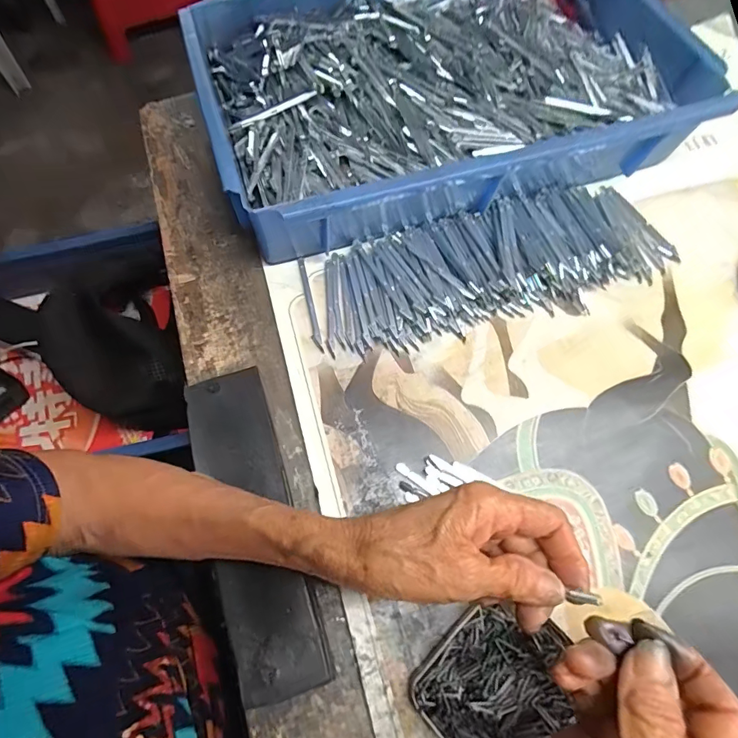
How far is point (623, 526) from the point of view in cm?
32.8

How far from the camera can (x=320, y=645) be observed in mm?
274

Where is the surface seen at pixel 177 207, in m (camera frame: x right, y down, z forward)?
(-0.190, -0.158, 0.408)

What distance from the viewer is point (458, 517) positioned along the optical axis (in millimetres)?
216

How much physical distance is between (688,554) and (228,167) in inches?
16.82

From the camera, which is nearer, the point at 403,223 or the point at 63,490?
the point at 63,490

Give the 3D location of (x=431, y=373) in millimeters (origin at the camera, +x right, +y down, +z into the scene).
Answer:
(47, 3, 357)

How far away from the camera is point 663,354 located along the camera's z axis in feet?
1.235

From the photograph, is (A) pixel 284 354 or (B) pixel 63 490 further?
(A) pixel 284 354

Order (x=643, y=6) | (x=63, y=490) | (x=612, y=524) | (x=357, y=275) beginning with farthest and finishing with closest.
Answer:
1. (x=643, y=6)
2. (x=357, y=275)
3. (x=612, y=524)
4. (x=63, y=490)

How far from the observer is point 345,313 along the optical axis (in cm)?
37.0

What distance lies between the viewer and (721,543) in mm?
329

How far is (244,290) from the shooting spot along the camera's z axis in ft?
1.237

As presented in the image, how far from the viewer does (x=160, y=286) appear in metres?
0.559

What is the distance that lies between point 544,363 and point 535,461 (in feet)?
0.264

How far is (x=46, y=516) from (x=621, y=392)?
16.06 inches

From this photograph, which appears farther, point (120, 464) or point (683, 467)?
point (683, 467)

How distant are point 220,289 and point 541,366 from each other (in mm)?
277

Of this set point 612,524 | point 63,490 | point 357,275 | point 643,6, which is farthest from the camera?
point 643,6

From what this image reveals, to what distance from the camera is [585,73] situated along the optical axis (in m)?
0.415

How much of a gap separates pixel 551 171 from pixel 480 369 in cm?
20.4

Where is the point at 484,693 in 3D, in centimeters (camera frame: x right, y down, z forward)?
(6.7, 19.4, 27.4)

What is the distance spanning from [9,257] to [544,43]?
0.645m
